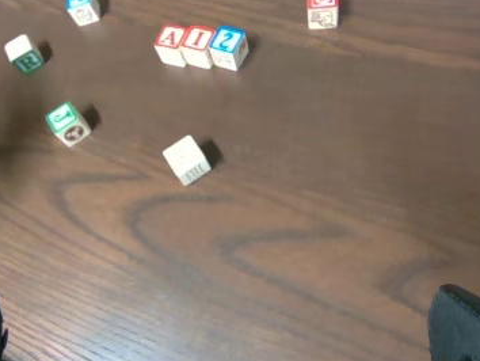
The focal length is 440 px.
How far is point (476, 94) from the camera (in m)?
0.394
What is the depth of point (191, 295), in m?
0.379
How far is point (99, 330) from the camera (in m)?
0.385
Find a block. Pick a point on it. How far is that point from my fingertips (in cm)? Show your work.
Where the fingertips would meet: at (207, 321), depth: about 9.5 cm
Block: at (183, 155), depth: about 40.7 cm
Forward = object depth - fingertip depth = 40.7 - 9.5 = 31.2 cm
Right of the fingertips: about -2.3 cm
Down from the fingertips: about -3.8 cm
Straight-line distance = sqrt(forward^2 + right^2 + down^2) = sqrt(31.2^2 + (-2.3)^2 + (-3.8)^2) = 31.5 cm
